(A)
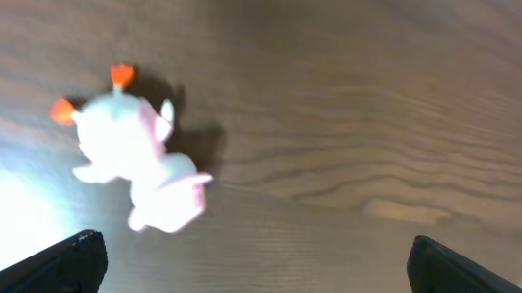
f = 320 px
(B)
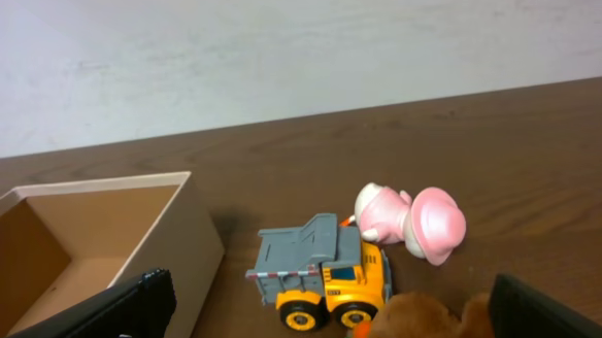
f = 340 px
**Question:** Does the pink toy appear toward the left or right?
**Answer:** right

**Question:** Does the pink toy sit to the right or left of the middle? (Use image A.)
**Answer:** left

